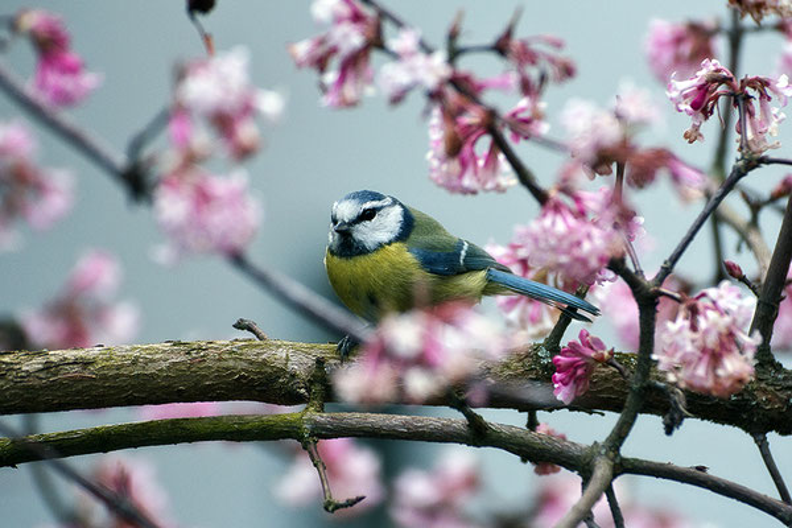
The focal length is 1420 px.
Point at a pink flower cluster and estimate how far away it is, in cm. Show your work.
Position in the image: (197, 188)
Edges: (197, 251), (231, 50)
Apparent size = sqrt((231 - 197)^2 + (251 - 50)^2) = 204 px
Physical size: about 7.7 cm
Depth = focal length * physical size / apparent size = 1420 * 7.7 / 204 = 53.6 cm
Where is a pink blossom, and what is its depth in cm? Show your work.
Position in the image: (420, 355)
Edges: (335, 386), (496, 328)
Apparent size = sqrt((496 - 335)^2 + (386 - 328)^2) = 171 px
Physical size: about 6.3 cm
Depth = focal length * physical size / apparent size = 1420 * 6.3 / 171 = 52.3 cm
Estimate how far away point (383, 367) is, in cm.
52.6
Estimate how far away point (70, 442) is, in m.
0.751
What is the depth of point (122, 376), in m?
0.767
